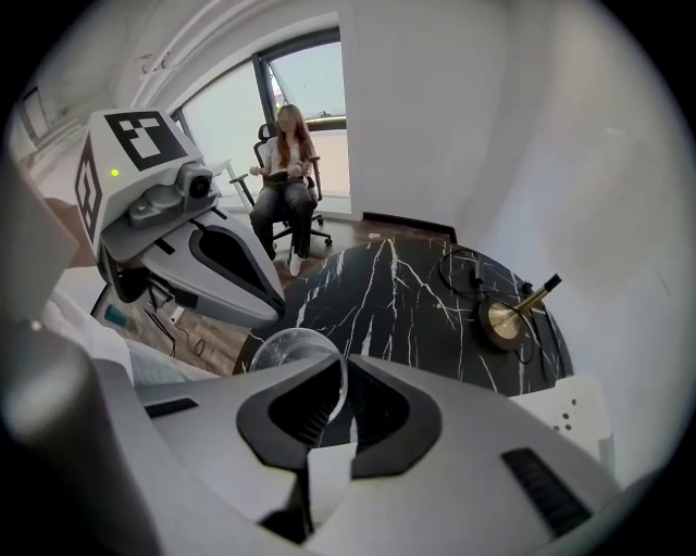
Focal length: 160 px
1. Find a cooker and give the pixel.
Cooker not visible
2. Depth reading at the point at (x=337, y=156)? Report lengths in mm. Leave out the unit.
1528
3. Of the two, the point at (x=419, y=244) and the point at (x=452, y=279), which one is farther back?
point at (x=419, y=244)
